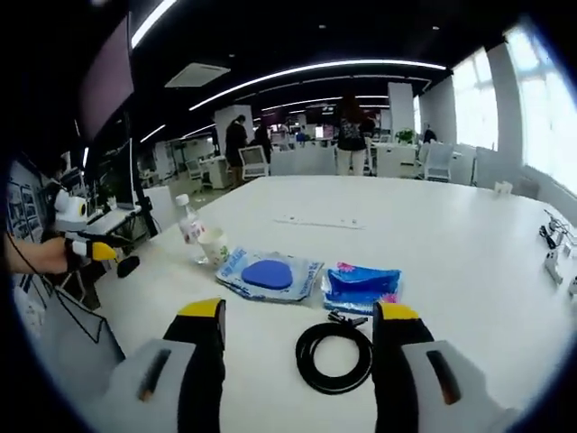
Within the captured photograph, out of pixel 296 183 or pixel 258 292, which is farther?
pixel 296 183

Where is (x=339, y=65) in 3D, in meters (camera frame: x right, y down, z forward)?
(0.939, -3.431, 3.131)

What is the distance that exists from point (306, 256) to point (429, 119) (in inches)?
228.38

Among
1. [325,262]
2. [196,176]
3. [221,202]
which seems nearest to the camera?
[325,262]

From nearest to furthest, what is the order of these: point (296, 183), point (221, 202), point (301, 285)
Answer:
1. point (301, 285)
2. point (221, 202)
3. point (296, 183)

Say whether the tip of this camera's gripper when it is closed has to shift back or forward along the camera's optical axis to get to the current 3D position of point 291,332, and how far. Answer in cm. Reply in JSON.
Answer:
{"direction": "forward", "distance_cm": 12.6}

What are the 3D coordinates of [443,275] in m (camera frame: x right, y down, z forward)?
(0.299, 0.115, 0.293)

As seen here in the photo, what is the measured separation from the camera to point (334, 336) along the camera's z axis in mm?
237

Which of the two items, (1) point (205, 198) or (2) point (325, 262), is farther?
(1) point (205, 198)

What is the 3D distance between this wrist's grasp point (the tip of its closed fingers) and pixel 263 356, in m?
0.175

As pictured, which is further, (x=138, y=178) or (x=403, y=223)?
(x=138, y=178)

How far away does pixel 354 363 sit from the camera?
0.623 feet

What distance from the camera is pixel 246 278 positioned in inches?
14.25

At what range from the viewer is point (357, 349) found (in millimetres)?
210

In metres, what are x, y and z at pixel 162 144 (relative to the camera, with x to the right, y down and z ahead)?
(-4.047, -2.246, 4.345)

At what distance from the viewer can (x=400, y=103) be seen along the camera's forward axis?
406.4 cm

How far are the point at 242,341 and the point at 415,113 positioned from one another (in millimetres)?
6491

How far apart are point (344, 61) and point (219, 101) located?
3.711m

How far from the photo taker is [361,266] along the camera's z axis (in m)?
0.370

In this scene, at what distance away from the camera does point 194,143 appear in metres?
4.780

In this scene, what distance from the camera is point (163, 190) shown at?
5.865 ft

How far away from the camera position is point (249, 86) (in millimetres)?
4201

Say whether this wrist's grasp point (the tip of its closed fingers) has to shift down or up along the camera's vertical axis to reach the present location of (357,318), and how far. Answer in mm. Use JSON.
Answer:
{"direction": "down", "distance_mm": 89}

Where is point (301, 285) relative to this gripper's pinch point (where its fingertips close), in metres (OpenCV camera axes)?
(-0.003, 0.064, 0.203)

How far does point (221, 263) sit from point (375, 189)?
0.700 m

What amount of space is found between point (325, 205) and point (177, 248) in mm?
540

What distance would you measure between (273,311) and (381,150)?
292.9cm
